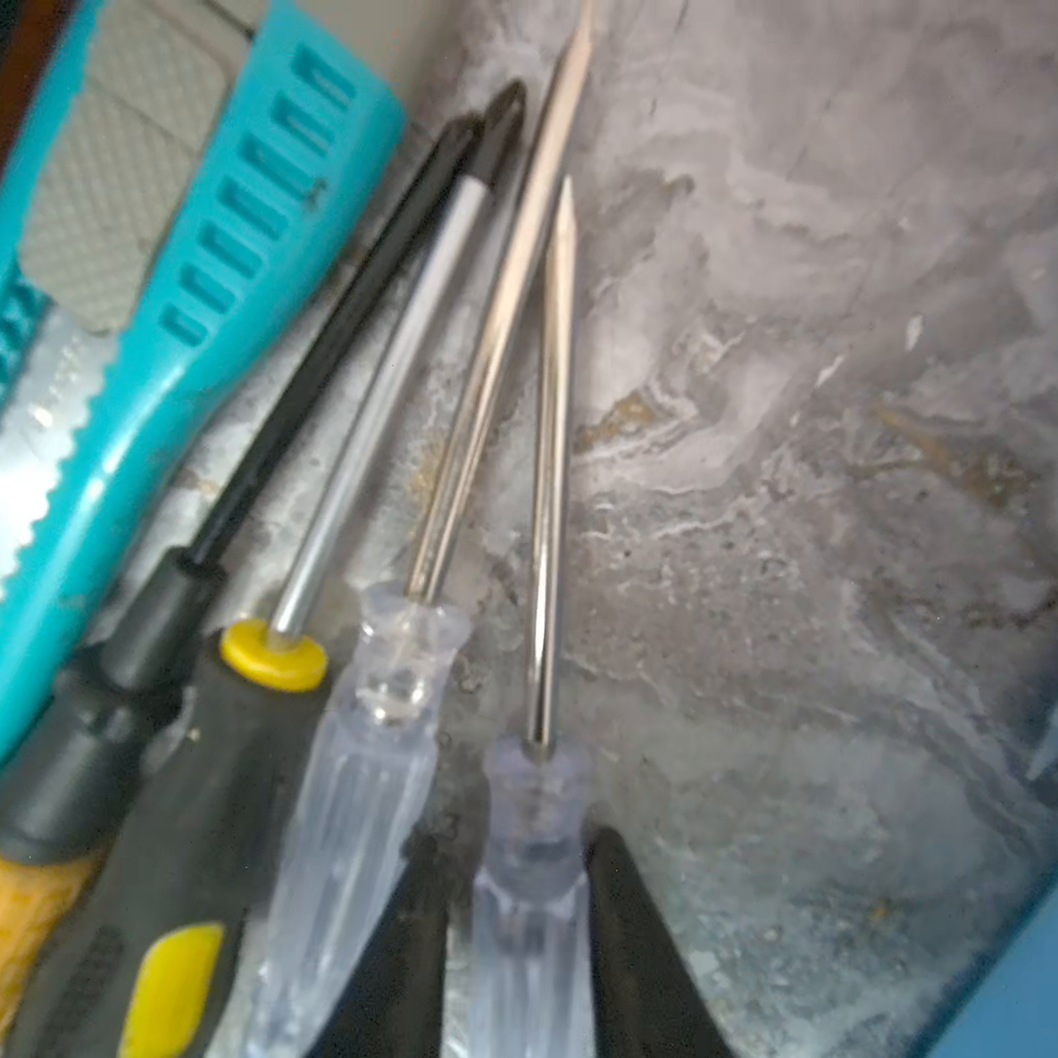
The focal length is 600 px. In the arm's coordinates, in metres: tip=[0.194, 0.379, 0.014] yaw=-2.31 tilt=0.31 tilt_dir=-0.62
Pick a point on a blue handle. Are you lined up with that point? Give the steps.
Blue handle: at (305, 136)
Where the gripper would land: (504, 867)
Error right in the picture ≈ -0.022 m
Error up in the picture ≈ 0.095 m
Picture right, in the arm's axes = (cos(yaw), sin(yaw)) = (cos(-2.31), sin(-2.31)) = (-0.674, -0.739)
Picture up, in the arm's axes = (-sin(yaw), cos(yaw)) = (0.739, -0.674)
Move = error right × picture right + error up × picture up = -0.022 × (-0.674, -0.739) + 0.095 × (0.739, -0.674) = (0.085, -0.048) m
New position = tip + move = (0.194, 0.379) + (0.085, -0.048) = (0.279, 0.331) m
Length of the move = √(0.085² + (-0.048)²) = 0.098 m
Lined up (within 0.02 m)? 0.098 ≥ 0.02, so no
